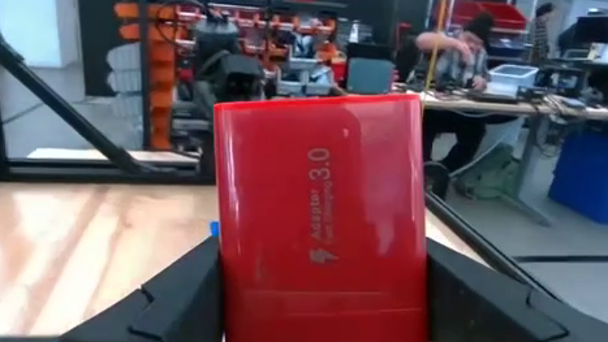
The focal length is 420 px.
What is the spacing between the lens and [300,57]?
2336 millimetres

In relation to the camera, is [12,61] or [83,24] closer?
[12,61]

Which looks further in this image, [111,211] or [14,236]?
[111,211]

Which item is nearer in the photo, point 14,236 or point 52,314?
point 52,314

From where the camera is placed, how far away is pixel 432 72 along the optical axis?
9.099ft

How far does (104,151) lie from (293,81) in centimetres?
175.5

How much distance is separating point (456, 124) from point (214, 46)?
2.636 meters

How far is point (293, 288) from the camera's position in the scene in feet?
0.283

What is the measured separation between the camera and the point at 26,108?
11.095ft

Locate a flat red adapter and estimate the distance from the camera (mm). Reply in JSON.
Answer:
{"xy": [322, 221], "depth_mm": 87}

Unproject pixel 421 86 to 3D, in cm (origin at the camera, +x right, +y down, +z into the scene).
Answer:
(73.1, -53.0, 268.9)

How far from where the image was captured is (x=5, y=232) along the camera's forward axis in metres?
0.522

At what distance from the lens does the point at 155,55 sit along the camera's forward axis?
2501 mm

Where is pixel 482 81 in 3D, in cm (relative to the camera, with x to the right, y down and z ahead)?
(116.9, -58.9, 283.3)

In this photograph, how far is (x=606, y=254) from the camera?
8.153 feet

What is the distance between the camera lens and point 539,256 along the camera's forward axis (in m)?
2.385

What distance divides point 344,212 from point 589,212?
3483 millimetres

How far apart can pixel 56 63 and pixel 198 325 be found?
18.391 ft
